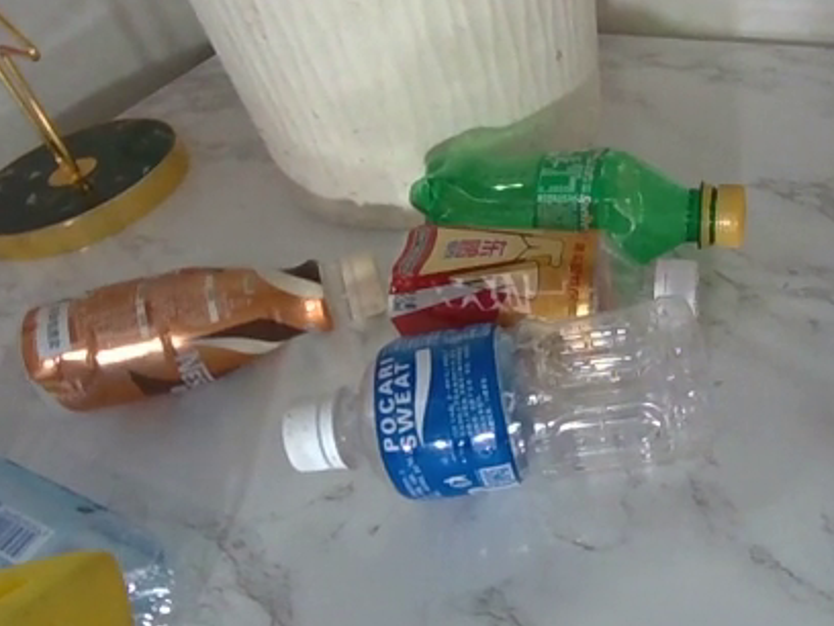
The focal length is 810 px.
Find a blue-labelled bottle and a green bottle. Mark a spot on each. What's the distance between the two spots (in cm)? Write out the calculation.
Blue-labelled bottle: at (485, 406), depth: about 28.1 cm
Green bottle: at (608, 191), depth: about 37.0 cm
Gap across the image: about 10.1 cm
Depth gap = 37.0 - 28.1 = 8.9 cm
Total distance = sqrt(gap across the image^2 + depth gap^2) = sqrt(10.1^2 + 8.9^2) = 13.5 cm
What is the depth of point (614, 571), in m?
0.28
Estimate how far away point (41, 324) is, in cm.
36.1
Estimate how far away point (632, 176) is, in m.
0.38
